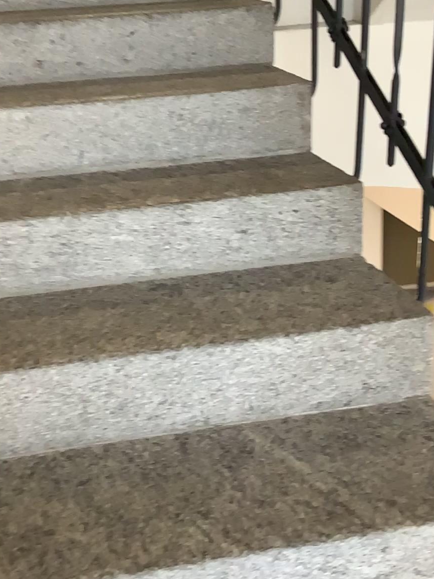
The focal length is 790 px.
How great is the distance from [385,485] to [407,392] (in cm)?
26

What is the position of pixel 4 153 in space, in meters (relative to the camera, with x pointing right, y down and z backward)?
(-0.47, -0.30, -1.70)

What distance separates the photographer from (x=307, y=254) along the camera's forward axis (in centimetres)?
162

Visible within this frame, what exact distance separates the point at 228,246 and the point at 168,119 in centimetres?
37

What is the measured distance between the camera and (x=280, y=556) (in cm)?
112

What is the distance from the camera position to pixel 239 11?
211 cm

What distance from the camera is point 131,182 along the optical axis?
5.44 feet

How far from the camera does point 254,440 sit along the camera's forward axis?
1323mm

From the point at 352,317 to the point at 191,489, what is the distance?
16.2 inches

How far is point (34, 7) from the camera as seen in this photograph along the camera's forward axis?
2018mm

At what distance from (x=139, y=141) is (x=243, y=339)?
0.63 m

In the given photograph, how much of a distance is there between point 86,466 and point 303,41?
146cm

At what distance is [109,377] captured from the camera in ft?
4.24

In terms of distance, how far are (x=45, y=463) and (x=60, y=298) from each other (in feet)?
1.09

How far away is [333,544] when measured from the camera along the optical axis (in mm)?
1130

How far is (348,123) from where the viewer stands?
2438 mm

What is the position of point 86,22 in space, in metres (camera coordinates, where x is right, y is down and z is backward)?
(-0.33, -0.68, -1.95)

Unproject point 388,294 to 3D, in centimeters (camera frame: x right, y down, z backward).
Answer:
(31, 1, -146)
